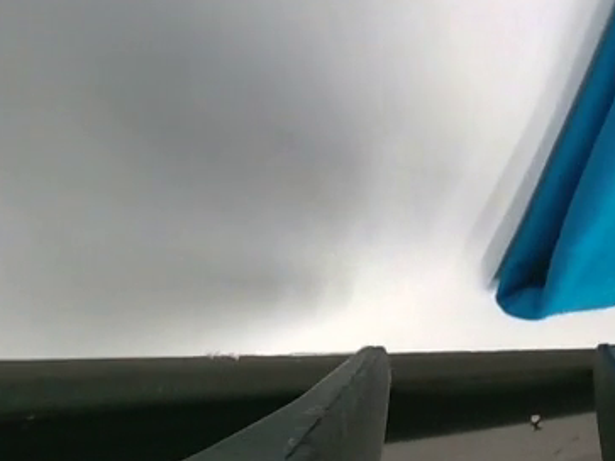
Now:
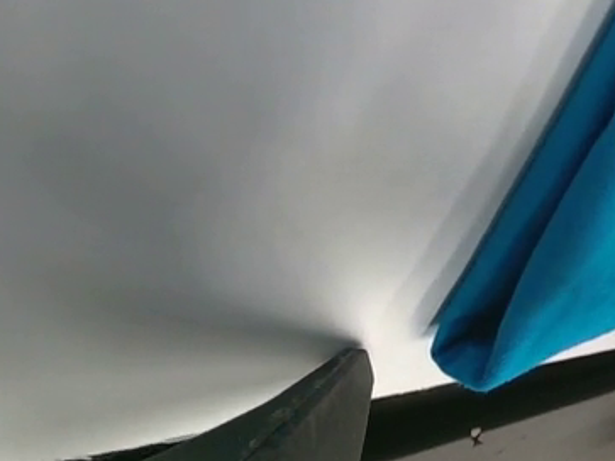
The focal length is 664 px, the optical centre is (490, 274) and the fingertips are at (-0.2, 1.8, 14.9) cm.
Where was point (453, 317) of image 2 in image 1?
[513, 263]
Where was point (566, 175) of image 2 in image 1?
[596, 127]
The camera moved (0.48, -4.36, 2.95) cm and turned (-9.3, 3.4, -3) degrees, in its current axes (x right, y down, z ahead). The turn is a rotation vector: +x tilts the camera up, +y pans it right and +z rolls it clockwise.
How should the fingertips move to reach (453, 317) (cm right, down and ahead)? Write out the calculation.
Same point in image 1: (513, 263)
Lens distortion: small
Without the rotation = (513, 263) rotated by (9.3, -3.4, 3) degrees = (477, 154)
Parallax in y = 154 - 317 = -163 px
Pixels from centre = 154 - 274 = -120 px
Depth = (focal length · move down - pixels from centre · move ahead) / parallax = (664 · (-4.36) - (-120) · 2.95) / (-163) = (-2895.04 - (-354)) / (-163) = -2541.04 / (-163) = 15.6 cm
Right of the camera = (x - centre x) · depth / focal length = (453 - 490) · 15.6 / 664 = -0.9 cm
Down from the camera = (y - centre y) · depth / focal length = (317 - 274) · 15.6 / 664 = 1.0 cm
From the fingertips = (right, down, depth) - fingertips = (-0.9, 1.0, 15.6) - (-0.2, 1.8, 14.9) = (-0.7, -0.8, 0.7) cm
Would closing now pinch that exact spot? maybe
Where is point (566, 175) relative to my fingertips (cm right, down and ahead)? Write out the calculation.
Same point in image 1: (596, 127)
Lens distortion: small
Without the rotation = (596, 127) rotated by (9.3, -3.4, 3) degrees = (571, 16)
Parallax in y = 16 - 175 = -159 px
Pixels from centre = 16 - 274 = -258 px
Depth = (focal length · move down - pixels from centre · move ahead) / parallax = (664 · (-4.36) - (-258) · 2.95) / (-159) = (-2895.04 - (-761.1)) / (-159) = -2133.94 / (-159) = 13.4 cm
Right of the camera = (x - centre x) · depth / focal length = (566 - 490) · 13.4 / 664 = 1.5 cm
Down from the camera = (y - centre y) · depth / focal length = (175 - 274) · 13.4 / 664 = -2.0 cm
From the fingertips = (right, down, depth) - fingertips = (1.5, -2.0, 13.4) - (-0.2, 1.8, 14.9) = (1.7, -3.8, -1.5) cm
Would closing now pinch that exact spot? no
